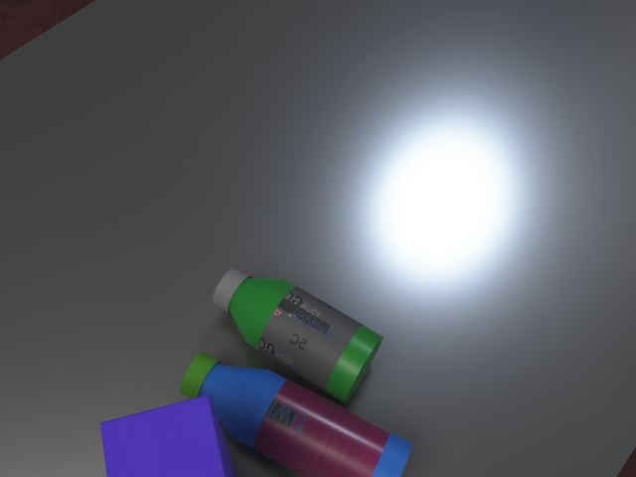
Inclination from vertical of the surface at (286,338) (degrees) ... 51°
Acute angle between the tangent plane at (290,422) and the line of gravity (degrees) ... 79°
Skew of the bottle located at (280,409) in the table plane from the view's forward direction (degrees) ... 67°
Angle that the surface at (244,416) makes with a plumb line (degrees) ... 56°
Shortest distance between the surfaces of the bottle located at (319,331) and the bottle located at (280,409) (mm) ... 4 mm
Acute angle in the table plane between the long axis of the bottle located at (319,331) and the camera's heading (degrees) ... 62°
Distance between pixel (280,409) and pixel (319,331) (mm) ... 55 mm
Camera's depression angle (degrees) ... 61°
